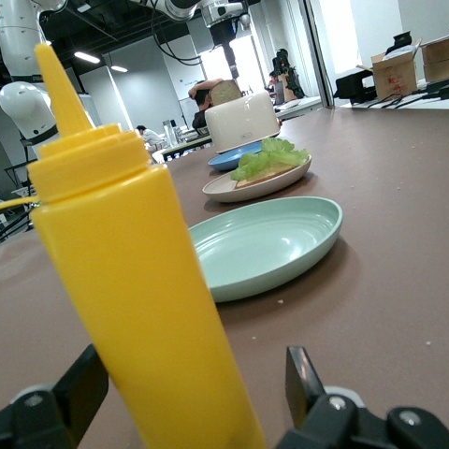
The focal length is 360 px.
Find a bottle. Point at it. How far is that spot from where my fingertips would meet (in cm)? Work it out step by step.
Where the fingertips would meet: at (199, 358), depth ~ 16.4 cm
Bottle: at (152, 325), depth ~ 10.7 cm
Forward = object depth - fingertip depth = 10.7 - 16.4 = -5.7 cm
Right of the fingertips ~ -1.0 cm
Down from the fingertips ~ -3.1 cm
Total distance = sqrt(forward**2 + right**2 + down**2) = sqrt((-5.7)**2 + (-1.0)**2 + (-3.1)**2) = 6.6 cm
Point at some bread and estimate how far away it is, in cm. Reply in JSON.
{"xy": [278, 168], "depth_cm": 60.5}
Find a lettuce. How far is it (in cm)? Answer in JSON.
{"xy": [278, 150], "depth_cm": 63.9}
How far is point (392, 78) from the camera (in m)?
1.255
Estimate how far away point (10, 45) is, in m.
0.984
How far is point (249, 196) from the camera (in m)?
0.569
